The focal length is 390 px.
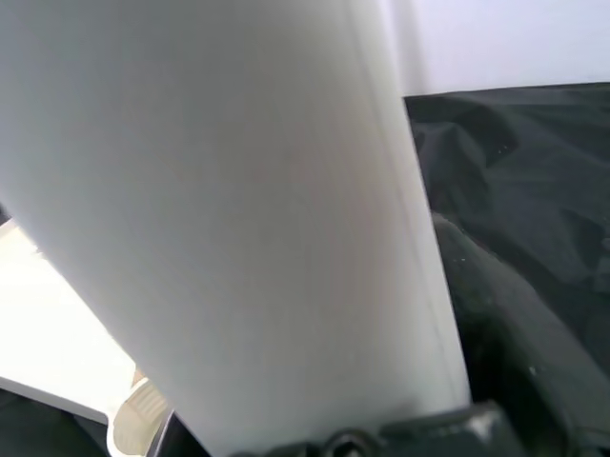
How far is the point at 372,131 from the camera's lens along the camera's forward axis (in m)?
0.052

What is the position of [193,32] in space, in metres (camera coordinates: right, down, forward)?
(-0.013, -0.022, 0.044)

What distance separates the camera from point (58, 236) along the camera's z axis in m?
0.054

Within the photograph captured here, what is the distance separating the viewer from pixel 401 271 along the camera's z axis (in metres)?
0.059

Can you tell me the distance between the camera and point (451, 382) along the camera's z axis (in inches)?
2.44

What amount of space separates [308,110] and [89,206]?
32mm

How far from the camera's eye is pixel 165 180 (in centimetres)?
5.0

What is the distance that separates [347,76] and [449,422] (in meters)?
0.051

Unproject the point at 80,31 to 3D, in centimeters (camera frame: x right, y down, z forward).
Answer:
(-2.5, -2.2, 4.4)

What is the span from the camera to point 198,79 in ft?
0.153

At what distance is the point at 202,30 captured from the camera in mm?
44

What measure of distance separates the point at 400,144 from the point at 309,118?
0.56 inches

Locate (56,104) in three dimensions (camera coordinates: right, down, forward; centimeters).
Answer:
(-3.1, -1.5, 4.7)

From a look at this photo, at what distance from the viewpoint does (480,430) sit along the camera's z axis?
5.4cm

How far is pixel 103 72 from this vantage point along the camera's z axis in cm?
4.6

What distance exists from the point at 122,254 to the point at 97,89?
0.022m

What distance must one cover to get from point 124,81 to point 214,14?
13 mm

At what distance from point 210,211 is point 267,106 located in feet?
0.052
